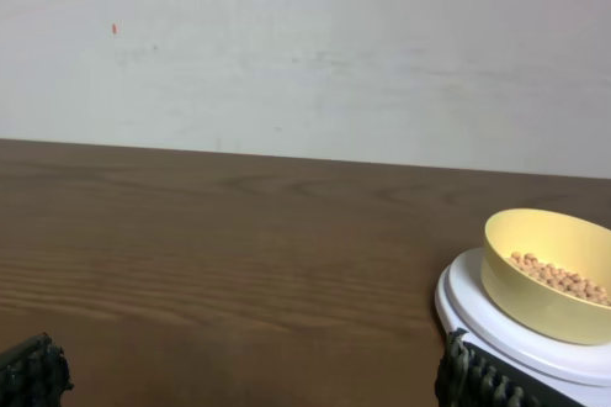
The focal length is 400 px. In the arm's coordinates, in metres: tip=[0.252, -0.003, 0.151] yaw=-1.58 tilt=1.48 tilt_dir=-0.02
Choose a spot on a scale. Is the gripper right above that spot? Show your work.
Scale: pixel (595, 374)
Spot straight below the gripper: below the image
Error right in the image: about 0.231 m
Error up in the image: about 0.106 m
Image right, in the arm's axes = (cos(yaw), sin(yaw)) = (cos(-1.58), sin(-1.58)) = (-0.009, -1.000)
Image up, in the arm's axes = (-sin(yaw), cos(yaw)) = (1.000, -0.009)
Move = error right * image right + error up * image up = 0.231 * (-0.009, -1.000) + 0.106 * (1.000, -0.009) = (0.104, -0.232) m
Target = tip + move = (0.252, -0.003) + (0.104, -0.232) = (0.356, -0.235) m
Length of the move = sqrt(0.104^2 + (-0.232)^2) = 0.254 m
Lined up (within 0.02 m)? 0.254 >= 0.02, so no
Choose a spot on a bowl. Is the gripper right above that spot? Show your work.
Bowl: pixel (568, 242)
Spot straight below the gripper: below the image
Error right in the image: about 0.263 m
Error up in the image: about 0.205 m
Image right, in the arm's axes = (cos(yaw), sin(yaw)) = (cos(-1.58), sin(-1.58)) = (-0.009, -1.000)
Image up, in the arm's axes = (-sin(yaw), cos(yaw)) = (1.000, -0.009)
Move = error right * image right + error up * image up = 0.263 * (-0.009, -1.000) + 0.205 * (1.000, -0.009) = (0.203, -0.265) m
Target = tip + move = (0.252, -0.003) + (0.203, -0.265) = (0.455, -0.268) m
Length of the move = sqrt(0.203^2 + (-0.265)^2) = 0.334 m
Lined up (within 0.02 m)? 0.334 >= 0.02, so no
